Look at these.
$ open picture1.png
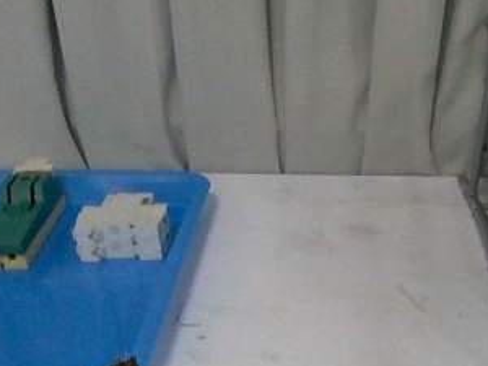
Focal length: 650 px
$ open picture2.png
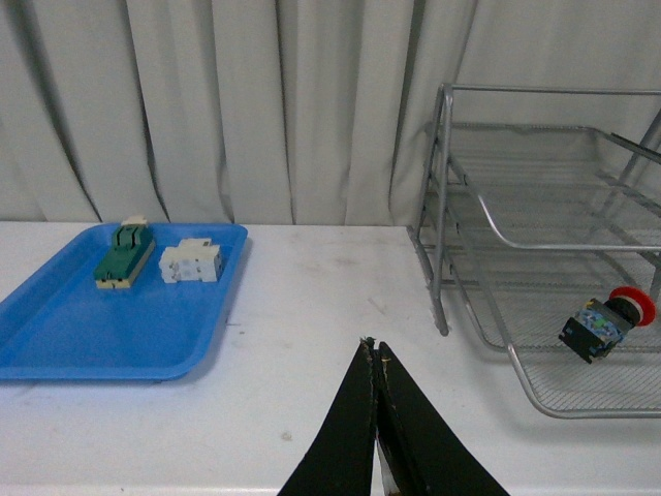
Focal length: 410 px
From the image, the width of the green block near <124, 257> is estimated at 5.3 centimetres.
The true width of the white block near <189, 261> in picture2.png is 8.0 centimetres.
